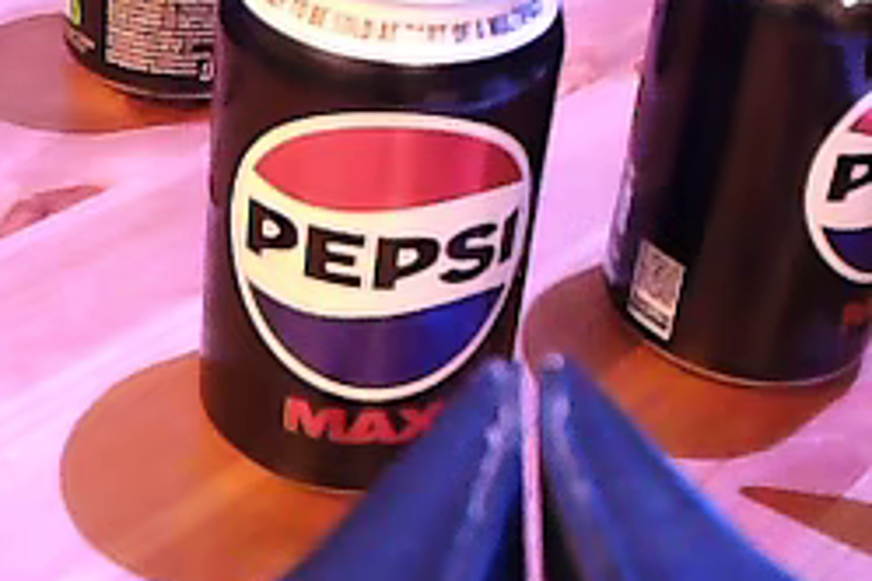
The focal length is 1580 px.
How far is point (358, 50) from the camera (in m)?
0.265
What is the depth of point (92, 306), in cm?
36.2
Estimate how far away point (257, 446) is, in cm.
31.6
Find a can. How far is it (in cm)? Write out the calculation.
Pixel: (393, 8)
Endpoints: (212, 166), (537, 191)
Size in pixels = √((537 - 212)² + (191 - 166)²) = 326 px
True size ≈ 6.0 cm
Depth = focal length · true size / size in pixels = 1580 · 6.0 / 326 = 29.1 cm
